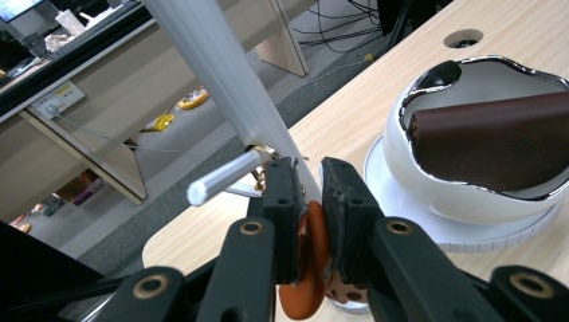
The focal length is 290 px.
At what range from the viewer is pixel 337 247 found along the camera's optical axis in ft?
0.268

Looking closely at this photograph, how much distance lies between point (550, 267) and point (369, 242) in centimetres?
23.0

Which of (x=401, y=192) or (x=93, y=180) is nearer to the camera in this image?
(x=401, y=192)

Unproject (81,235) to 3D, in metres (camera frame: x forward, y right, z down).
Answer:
(1.717, -1.208, 0.442)

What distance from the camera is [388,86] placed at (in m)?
0.423

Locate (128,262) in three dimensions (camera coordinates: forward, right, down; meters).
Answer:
(1.411, -0.762, 0.493)

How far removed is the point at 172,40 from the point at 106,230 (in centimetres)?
187.7

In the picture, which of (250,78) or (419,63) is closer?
(250,78)

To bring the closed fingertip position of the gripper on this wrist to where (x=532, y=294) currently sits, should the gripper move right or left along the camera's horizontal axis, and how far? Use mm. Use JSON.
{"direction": "right", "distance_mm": 35}

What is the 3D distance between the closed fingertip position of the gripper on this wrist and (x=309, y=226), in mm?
26

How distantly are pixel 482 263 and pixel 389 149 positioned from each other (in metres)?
0.120

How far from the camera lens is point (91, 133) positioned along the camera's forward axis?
139.8cm

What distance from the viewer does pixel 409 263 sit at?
0.194 feet

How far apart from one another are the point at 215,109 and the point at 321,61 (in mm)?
789

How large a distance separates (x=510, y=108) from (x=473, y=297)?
0.631 ft

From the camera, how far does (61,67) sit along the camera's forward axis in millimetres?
781

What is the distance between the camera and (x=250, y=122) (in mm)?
118

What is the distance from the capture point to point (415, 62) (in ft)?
1.426

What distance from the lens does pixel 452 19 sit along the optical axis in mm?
466

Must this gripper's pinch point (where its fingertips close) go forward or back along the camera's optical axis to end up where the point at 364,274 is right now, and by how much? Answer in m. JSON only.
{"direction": "back", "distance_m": 0.033}

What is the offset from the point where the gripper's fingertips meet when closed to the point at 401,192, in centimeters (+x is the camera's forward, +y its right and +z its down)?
(17.5, 10.7, 2.4)

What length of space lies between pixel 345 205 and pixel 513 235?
224 millimetres

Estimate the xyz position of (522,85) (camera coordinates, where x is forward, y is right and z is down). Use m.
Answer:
(0.228, 0.188, -0.060)

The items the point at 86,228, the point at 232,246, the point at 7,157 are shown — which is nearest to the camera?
the point at 232,246

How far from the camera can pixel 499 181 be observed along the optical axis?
0.217 m

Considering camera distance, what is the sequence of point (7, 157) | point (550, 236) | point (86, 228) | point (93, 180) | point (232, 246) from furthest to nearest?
point (93, 180)
point (86, 228)
point (7, 157)
point (550, 236)
point (232, 246)

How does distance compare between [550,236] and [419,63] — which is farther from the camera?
[419,63]
